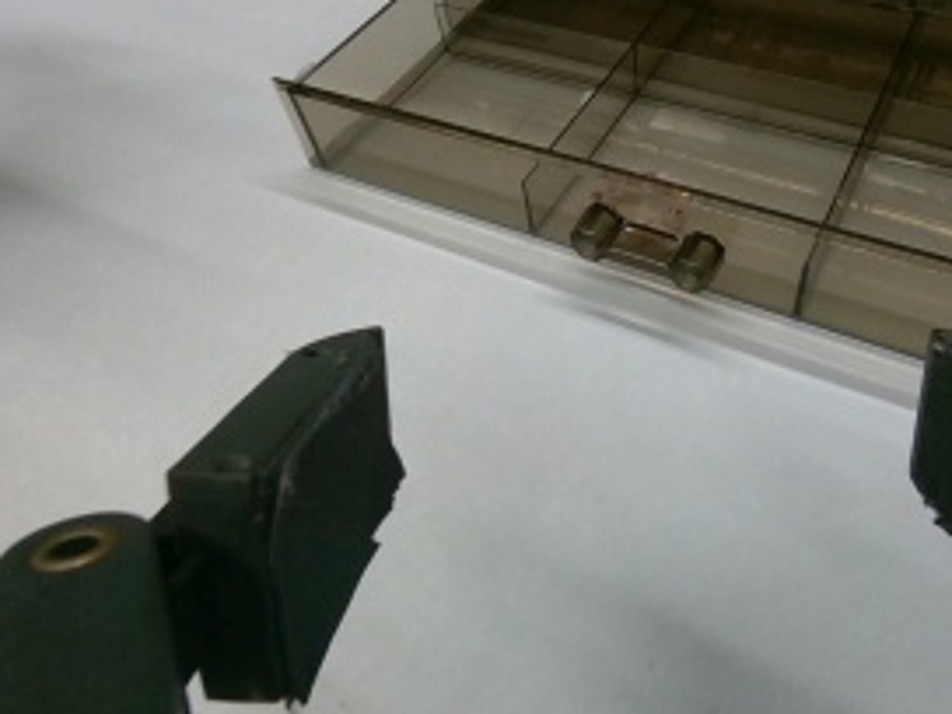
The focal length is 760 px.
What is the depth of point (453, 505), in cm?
15.4
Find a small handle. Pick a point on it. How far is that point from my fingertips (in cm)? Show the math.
Where the fingertips would meet: at (647, 372), depth: about 11.2 cm
Small handle: at (687, 257), depth: about 16.8 cm
Ahead = object depth - fingertip depth = 16.8 - 11.2 = 5.6 cm
Right of the fingertips: about 1.3 cm
Down from the fingertips: about -2.2 cm
Total distance = sqrt(ahead^2 + right^2 + down^2) = sqrt(5.6^2 + 1.3^2 + (-2.2)^2) = 6.2 cm
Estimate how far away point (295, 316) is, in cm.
19.0
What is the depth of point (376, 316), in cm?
18.8
